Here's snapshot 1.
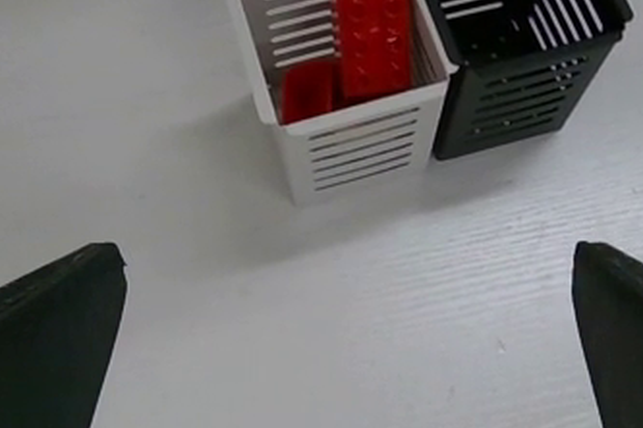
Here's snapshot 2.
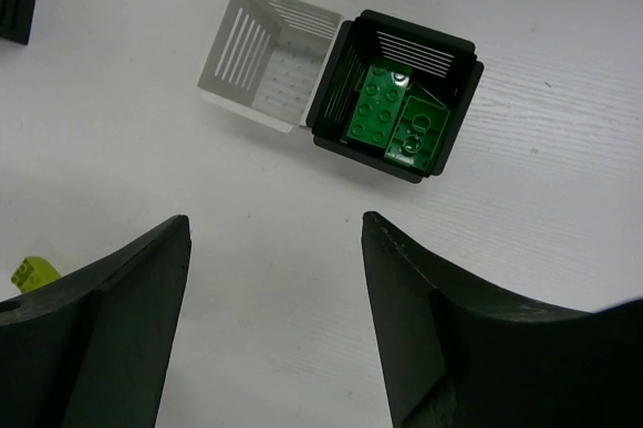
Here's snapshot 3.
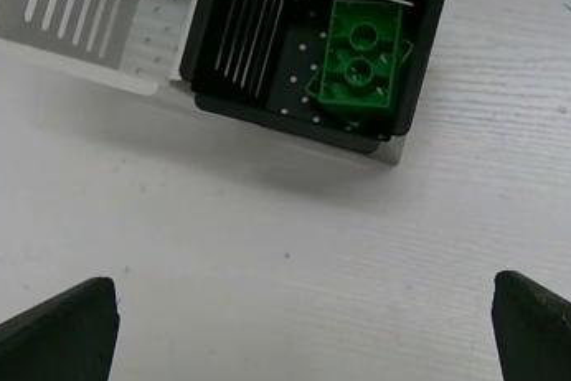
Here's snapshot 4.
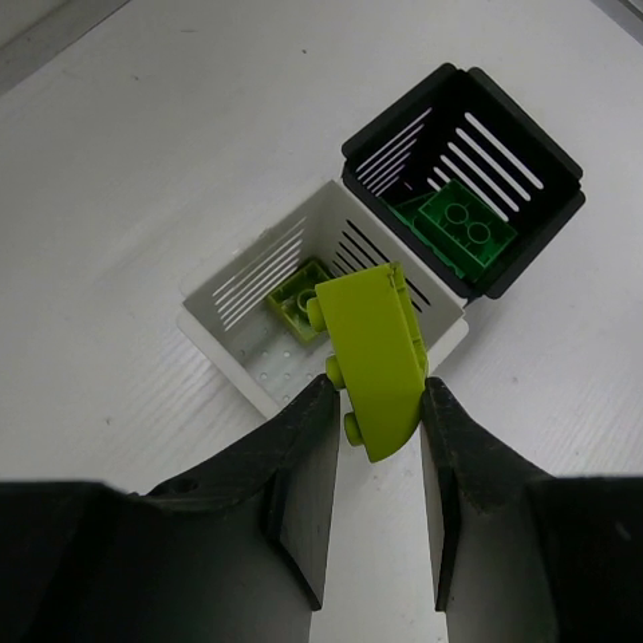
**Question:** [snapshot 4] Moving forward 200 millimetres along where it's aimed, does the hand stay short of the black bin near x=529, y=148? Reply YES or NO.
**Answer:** NO.

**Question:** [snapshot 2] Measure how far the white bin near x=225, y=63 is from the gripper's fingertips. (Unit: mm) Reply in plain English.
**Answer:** 190 millimetres from the fingertips.

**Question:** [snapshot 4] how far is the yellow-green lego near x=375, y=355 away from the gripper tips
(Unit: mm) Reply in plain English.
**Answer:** approx 24 millimetres

